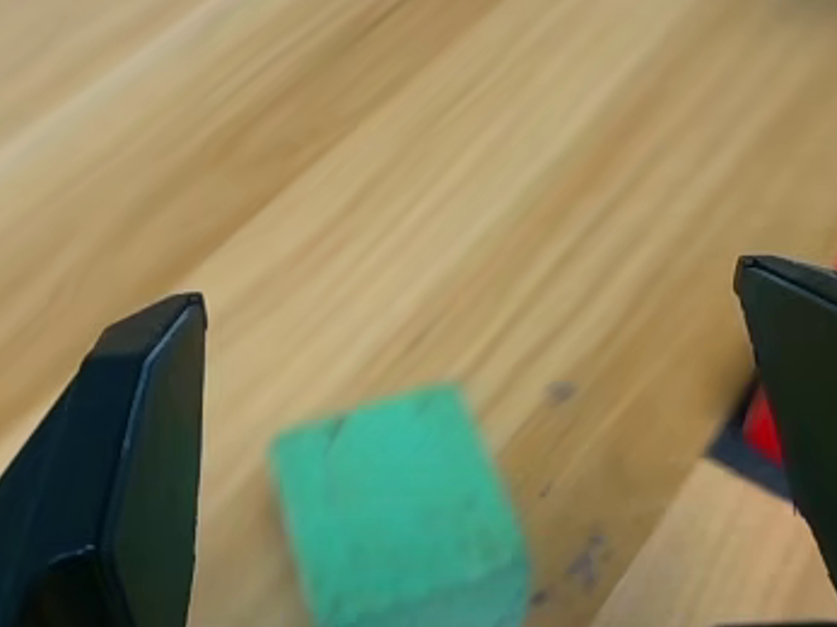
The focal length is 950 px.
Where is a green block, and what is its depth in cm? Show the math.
Position in the image: (399, 514)
Edges: (295, 565), (509, 498)
Span in the image = √((509 − 295)² + (565 − 498)²) = 224 px
Physical span ≈ 4.0 cm
Distance from the camera = focal length × physical span / span in the image = 950 × 4.0 / 224 = 17.0 cm
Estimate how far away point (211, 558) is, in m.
0.213
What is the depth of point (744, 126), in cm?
28.7
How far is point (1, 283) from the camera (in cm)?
26.9
